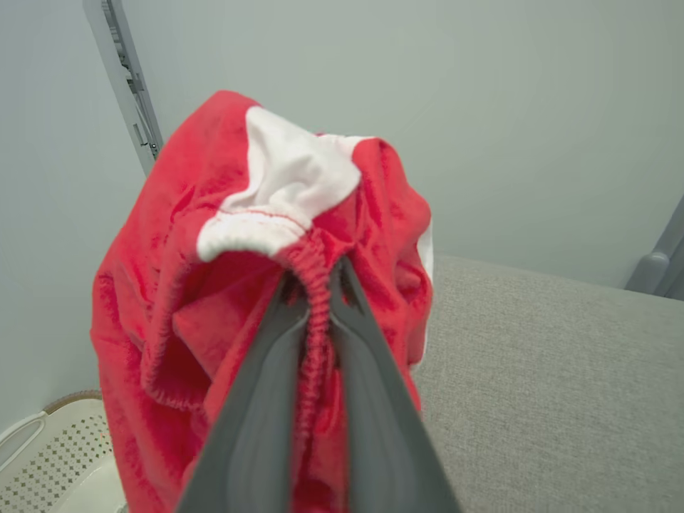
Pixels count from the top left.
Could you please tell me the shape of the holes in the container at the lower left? The holes are small and round.
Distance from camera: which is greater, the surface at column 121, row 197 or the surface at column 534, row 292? The surface at column 121, row 197
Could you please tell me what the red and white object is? It is a piece of soft fabric that looks like a garment.
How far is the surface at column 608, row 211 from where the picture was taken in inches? About 22.4 inches
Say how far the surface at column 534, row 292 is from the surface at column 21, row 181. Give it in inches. About 23.7 inches
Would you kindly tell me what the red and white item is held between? The gripper's fingers
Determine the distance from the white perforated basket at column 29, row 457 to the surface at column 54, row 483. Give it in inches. About 2.4 inches
